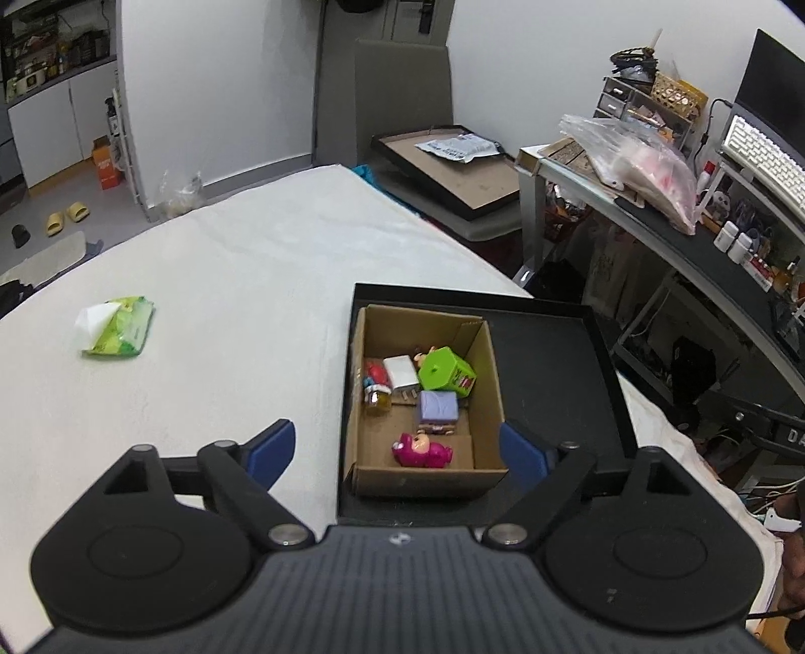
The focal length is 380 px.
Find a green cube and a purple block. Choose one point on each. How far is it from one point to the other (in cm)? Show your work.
Green cube: at (446, 375), depth ≈ 42.2 cm
Purple block: at (439, 406), depth ≈ 42.0 cm
Offset in the image plane ≈ 3.6 cm
Depth offset = 42.2 - 42.0 = 0.2 cm
Straight-line distance = sqrt(offset in the image plane^2 + depth offset^2) = sqrt(3.6^2 + 0.2^2) = 3.6 cm
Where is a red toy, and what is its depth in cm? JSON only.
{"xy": [375, 372], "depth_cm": 45.0}
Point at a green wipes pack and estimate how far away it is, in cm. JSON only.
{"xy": [118, 332], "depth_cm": 42.7}
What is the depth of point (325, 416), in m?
0.44
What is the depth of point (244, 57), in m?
1.17
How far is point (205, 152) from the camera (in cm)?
134.2
